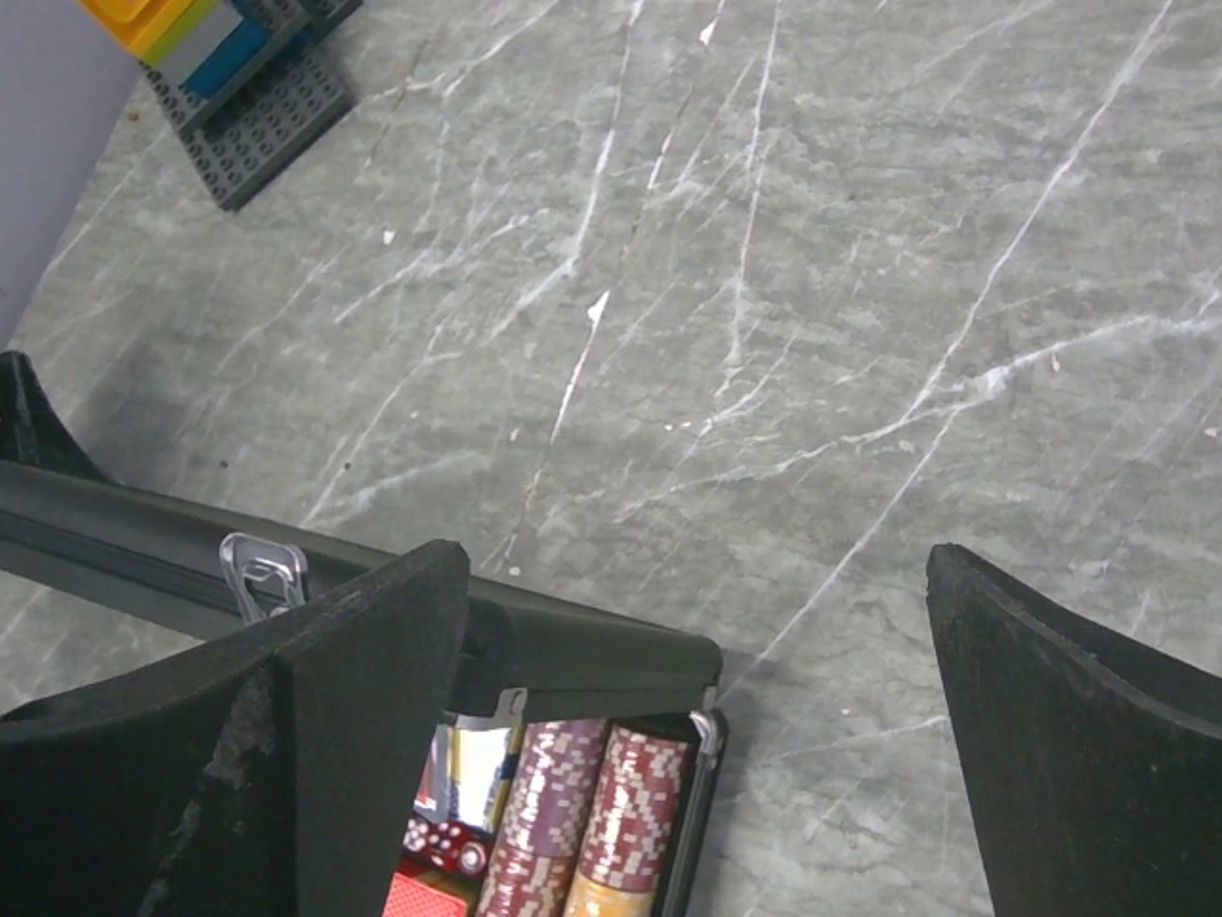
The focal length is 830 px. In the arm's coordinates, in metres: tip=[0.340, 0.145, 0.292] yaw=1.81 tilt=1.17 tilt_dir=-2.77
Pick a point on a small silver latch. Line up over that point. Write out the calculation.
Small silver latch: at (254, 562)
Spot straight below the gripper: (887, 644)
Offset right in the picture ≈ -0.121 m
Offset up in the picture ≈ 0.007 m
Picture right, in the arm's axes = (cos(yaw), sin(yaw)) = (cos(1.81), sin(1.81)) = (-0.237, 0.972)
Picture up, in the arm's axes = (-sin(yaw), cos(yaw)) = (-0.972, -0.237)
Move = offset right × picture right + offset up × picture up = -0.121 × (-0.237, 0.972) + 0.007 × (-0.972, -0.237) = (0.022, -0.119) m
Target = tip + move = (0.340, 0.145) + (0.022, -0.119) = (0.362, 0.026) m
Length of the move = √(0.022² + (-0.119)²) = 0.121 m
Lined up before moving (within 0.02 m)? 0.121 ≥ 0.02, so no
